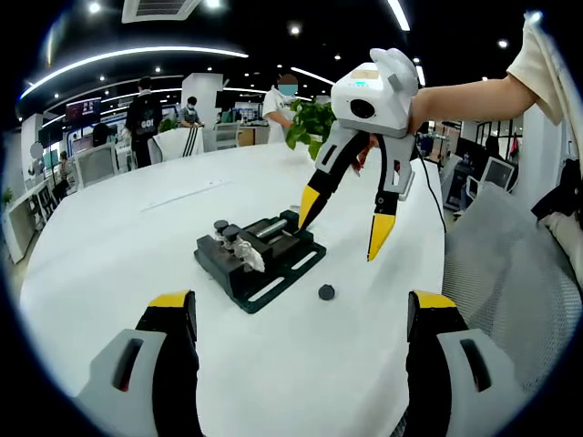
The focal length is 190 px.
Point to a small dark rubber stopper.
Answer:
(327,291)

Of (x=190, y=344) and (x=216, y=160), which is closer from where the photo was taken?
(x=190, y=344)

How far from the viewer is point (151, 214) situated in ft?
1.137

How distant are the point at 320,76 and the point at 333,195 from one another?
17.250ft

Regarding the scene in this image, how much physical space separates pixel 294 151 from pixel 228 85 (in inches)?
204.95

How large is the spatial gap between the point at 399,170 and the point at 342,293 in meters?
0.154

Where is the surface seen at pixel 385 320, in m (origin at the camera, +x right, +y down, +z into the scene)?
(0.097, 0.121, 0.175)

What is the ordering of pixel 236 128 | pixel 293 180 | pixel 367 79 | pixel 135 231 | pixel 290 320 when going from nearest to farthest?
pixel 367 79 < pixel 290 320 < pixel 135 231 < pixel 293 180 < pixel 236 128

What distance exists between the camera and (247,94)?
495.9 cm

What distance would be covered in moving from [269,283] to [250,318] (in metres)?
0.054

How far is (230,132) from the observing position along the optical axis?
2.817 metres

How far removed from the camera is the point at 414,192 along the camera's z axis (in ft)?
1.923

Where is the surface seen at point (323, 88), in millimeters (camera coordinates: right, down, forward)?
(726, -3559, 4747)

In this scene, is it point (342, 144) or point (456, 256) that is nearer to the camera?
point (342, 144)

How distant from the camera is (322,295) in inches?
7.98

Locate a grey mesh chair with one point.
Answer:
(510, 274)

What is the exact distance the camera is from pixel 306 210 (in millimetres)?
210

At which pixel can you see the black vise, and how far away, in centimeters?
(274, 264), 23.2 centimeters

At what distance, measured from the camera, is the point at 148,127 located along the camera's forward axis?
4.990 feet

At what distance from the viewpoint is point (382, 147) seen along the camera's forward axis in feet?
0.582
